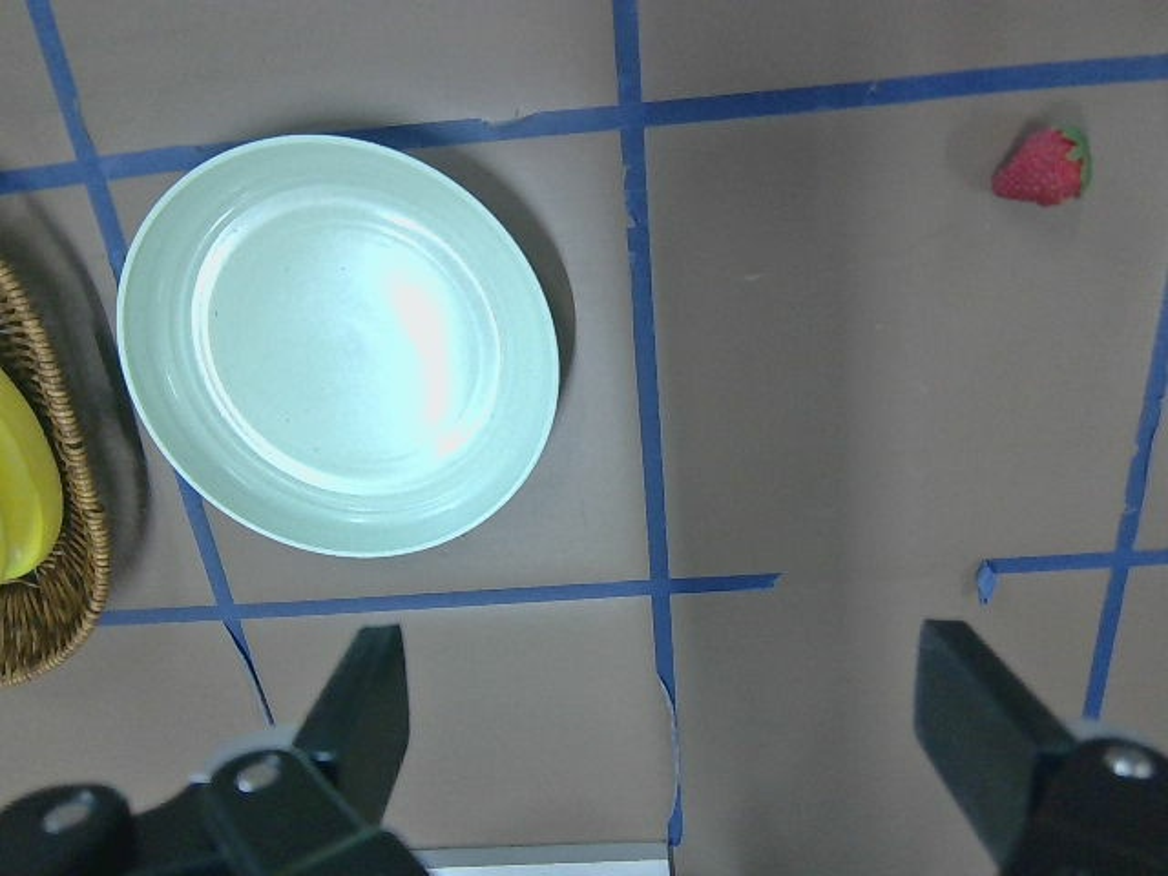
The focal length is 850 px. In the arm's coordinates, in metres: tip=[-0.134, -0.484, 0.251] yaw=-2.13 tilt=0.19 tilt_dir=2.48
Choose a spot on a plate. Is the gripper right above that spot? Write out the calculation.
Plate: pixel (338, 336)
Spot straight below the gripper: (644, 307)
Gap right in the image ≈ -0.140 m
Gap up in the image ≈ -0.010 m
Image right, in the arm's axes = (cos(yaw), sin(yaw)) = (cos(-2.13), sin(-2.13)) = (-0.531, -0.848)
Image up, in the arm's axes = (-sin(yaw), cos(yaw)) = (0.848, -0.531)
Move = gap right · image right + gap up · image up = -0.140 · (-0.531, -0.848) + (-0.010) · (0.848, -0.531) = (0.066, 0.124) m
New position = tip + move = (-0.134, -0.484) + (0.066, 0.124) = (-0.068, -0.360) m
Length of the move = √(0.066² + 0.124²) = 0.140 m
Lined up (within 0.02 m)? 0.140 ≥ 0.02, so no
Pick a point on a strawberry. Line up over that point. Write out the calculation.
Strawberry: pixel (1048, 172)
Spot straight below the gripper: (644, 307)
Gap right in the image ≈ 0.159 m
Gap up in the image ≈ 0.059 m
Image right, in the arm's axes = (cos(yaw), sin(yaw)) = (cos(-2.13), sin(-2.13)) = (-0.531, -0.848)
Image up, in the arm's axes = (-sin(yaw), cos(yaw)) = (0.848, -0.531)
Move = gap right · image right + gap up · image up = 0.159 · (-0.531, -0.848) + 0.059 · (0.848, -0.531) = (-0.034, -0.166) m
New position = tip + move = (-0.134, -0.484) + (-0.034, -0.166) = (-0.168, -0.650) m
Length of the move = √((-0.034)² + (-0.166)²) = 0.169 m
Lined up before moving (within 0.02 m)? 0.169 ≥ 0.02, so no
